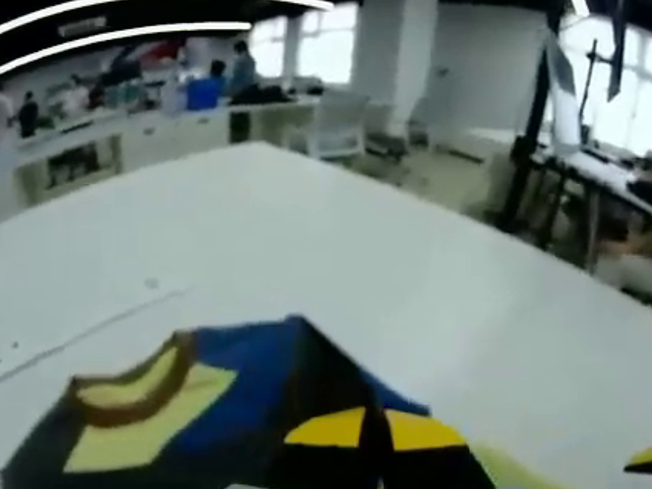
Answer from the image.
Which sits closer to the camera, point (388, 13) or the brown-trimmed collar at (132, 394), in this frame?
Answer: The brown-trimmed collar at (132, 394), by the look of it.
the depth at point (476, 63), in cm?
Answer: Somewhere near 380 cm.
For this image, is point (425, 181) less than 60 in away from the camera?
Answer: No
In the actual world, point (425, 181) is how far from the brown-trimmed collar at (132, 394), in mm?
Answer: Close to 3401 mm.
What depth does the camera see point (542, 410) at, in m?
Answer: 0.20 m.
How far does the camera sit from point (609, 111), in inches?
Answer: I'd say 99 in.
